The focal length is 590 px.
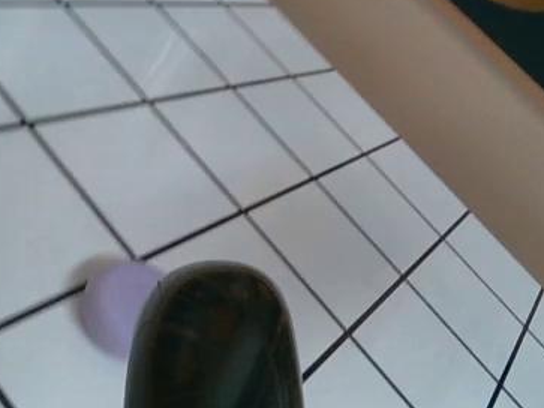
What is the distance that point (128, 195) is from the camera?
0.329 metres

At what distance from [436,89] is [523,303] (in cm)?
25.3

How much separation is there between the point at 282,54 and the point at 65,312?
398 mm

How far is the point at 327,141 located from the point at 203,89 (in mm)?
124

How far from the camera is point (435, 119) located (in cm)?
67.8

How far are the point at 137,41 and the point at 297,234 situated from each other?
0.190m

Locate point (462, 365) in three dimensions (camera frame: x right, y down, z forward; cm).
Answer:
(13.1, 11.2, 41.7)

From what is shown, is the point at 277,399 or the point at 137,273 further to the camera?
the point at 137,273

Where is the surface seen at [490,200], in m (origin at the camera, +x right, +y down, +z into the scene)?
(0.235, -0.003, 0.668)

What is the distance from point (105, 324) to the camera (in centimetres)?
24.5

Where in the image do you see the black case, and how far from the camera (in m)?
(215, 392), 0.059 m

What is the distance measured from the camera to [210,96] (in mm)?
455

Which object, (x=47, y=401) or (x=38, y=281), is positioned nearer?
(x=47, y=401)

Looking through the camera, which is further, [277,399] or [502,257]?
[502,257]

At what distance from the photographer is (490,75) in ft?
2.106

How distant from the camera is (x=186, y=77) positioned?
452 mm

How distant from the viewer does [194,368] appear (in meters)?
0.060

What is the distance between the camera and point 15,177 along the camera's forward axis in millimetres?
288
